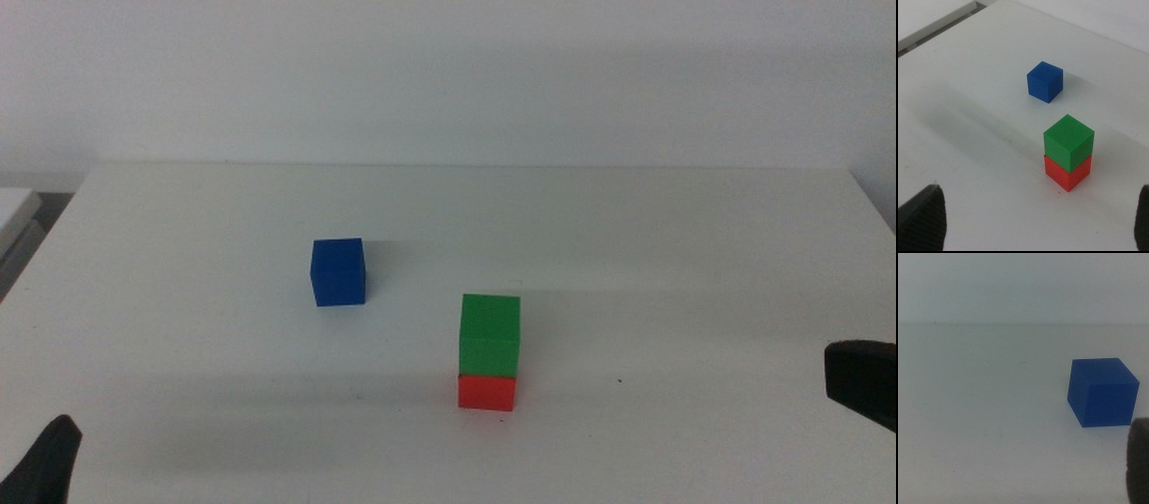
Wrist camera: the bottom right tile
Estimate the blue cube seen at (1103,391)'s real width, not how big it looks in the image. 7.0 cm
From the camera, how far is the blue cube seen at (1103,391)? 41.2 cm
